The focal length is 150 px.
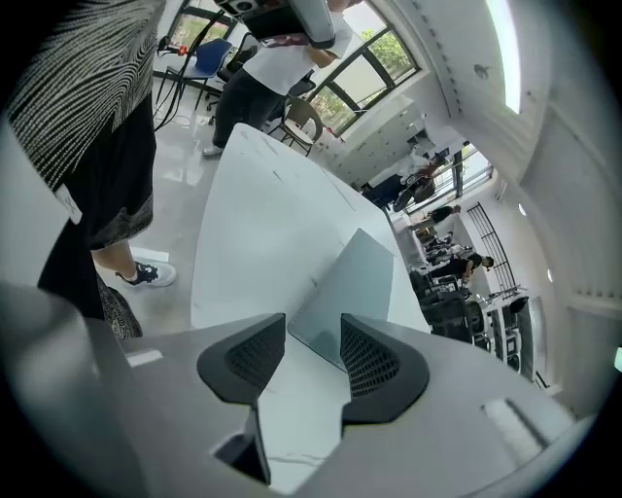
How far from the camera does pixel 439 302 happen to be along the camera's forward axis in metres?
1.119

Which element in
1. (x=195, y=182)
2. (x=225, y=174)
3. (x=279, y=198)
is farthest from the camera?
(x=195, y=182)

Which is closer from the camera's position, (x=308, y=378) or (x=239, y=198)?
(x=308, y=378)

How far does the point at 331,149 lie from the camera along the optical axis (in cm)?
244.2

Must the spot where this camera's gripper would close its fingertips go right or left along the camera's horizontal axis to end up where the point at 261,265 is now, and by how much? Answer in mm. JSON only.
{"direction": "left", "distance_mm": 50}

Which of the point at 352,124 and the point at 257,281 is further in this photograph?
the point at 352,124

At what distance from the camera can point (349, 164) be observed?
2.558 metres

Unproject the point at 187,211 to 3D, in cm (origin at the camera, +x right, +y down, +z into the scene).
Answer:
(-80.7, -21.1, 78.0)

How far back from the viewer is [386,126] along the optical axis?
1856 mm

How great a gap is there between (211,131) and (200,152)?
377 mm

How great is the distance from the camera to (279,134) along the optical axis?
1.936m

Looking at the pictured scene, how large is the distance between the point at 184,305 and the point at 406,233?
15.483ft

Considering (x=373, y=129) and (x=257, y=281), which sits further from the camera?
(x=373, y=129)

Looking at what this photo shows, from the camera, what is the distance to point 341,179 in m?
2.877

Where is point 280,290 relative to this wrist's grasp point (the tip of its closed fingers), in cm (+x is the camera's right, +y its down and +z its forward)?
(-2.9, 0.2, 6.1)

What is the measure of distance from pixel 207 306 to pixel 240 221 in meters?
0.103

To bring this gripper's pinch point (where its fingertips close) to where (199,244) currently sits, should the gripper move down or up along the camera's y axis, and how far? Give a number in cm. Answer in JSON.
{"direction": "up", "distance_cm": 5.2}

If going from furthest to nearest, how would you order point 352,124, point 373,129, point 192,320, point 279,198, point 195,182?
point 352,124 → point 373,129 → point 195,182 → point 279,198 → point 192,320

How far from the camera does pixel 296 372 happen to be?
133 millimetres

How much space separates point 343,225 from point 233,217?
0.246 metres

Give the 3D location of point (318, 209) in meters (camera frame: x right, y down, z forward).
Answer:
(0.015, -0.070, 0.295)

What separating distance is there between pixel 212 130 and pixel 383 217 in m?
1.771

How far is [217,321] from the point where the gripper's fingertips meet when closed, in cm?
7.9

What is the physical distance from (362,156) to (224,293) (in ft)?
9.837

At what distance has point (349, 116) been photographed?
2.312m

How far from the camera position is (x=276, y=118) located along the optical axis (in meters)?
1.232

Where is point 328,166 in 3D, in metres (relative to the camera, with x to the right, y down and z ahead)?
(0.319, -1.435, 2.542)
